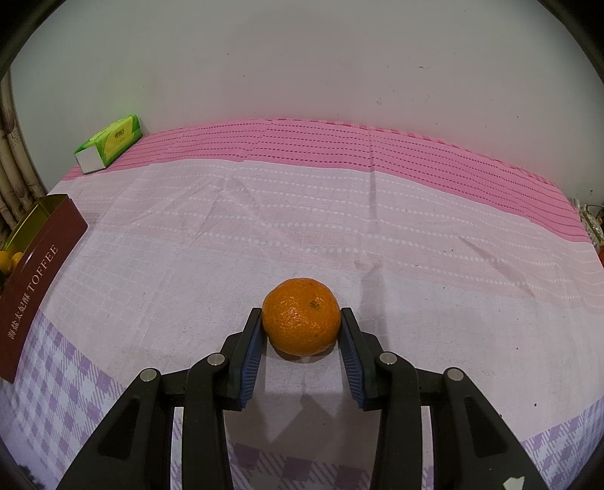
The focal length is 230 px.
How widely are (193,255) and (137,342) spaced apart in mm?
77

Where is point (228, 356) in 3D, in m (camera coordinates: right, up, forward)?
(-0.028, -0.039, 0.081)

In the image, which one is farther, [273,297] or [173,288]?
[173,288]

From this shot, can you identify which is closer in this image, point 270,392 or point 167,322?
point 270,392

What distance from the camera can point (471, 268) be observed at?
15.1cm

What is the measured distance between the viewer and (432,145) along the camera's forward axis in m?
0.288

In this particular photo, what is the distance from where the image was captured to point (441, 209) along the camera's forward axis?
19.6cm

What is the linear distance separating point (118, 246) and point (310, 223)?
0.180 m

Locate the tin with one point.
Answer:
(36,260)

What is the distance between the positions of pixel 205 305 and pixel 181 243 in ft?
0.214

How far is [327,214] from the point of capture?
0.189 m

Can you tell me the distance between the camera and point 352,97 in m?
0.291

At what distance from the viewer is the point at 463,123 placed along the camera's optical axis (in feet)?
0.879

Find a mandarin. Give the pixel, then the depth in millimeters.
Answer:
(301, 316), 102 millimeters

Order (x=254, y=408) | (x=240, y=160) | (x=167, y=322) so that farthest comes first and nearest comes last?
(x=240, y=160), (x=167, y=322), (x=254, y=408)

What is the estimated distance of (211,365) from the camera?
0.072 meters

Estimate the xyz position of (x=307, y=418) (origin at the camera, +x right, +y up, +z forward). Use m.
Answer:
(0.003, -0.080, 0.094)

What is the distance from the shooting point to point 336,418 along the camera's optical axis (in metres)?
0.094

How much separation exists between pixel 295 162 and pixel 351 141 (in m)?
0.096
